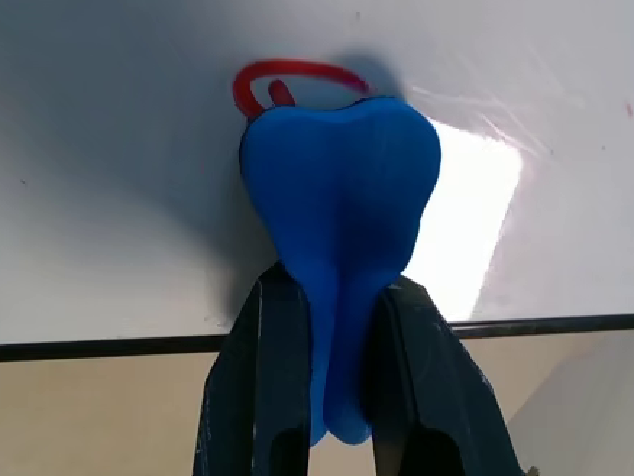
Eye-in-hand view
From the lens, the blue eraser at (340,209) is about 10 centimeters away.
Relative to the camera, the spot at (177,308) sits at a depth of 13 centimeters.
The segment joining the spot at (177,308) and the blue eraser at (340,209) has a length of 5 centimeters.
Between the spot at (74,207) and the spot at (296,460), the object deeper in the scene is the spot at (74,207).
